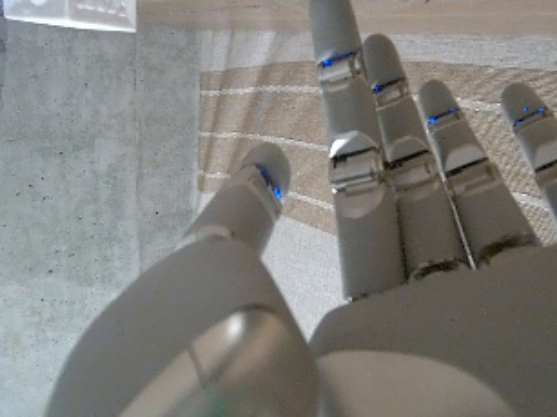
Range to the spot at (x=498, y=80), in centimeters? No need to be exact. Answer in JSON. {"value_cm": 53}
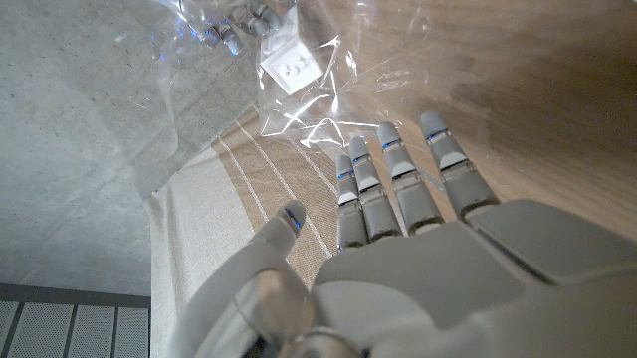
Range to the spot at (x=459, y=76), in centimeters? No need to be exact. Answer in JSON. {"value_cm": 13}
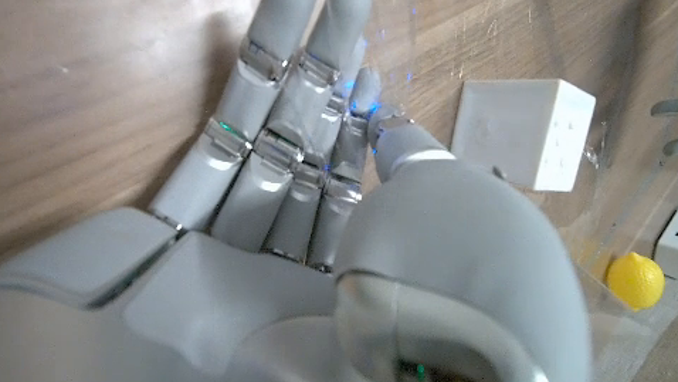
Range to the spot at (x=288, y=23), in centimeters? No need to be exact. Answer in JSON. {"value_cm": 8}
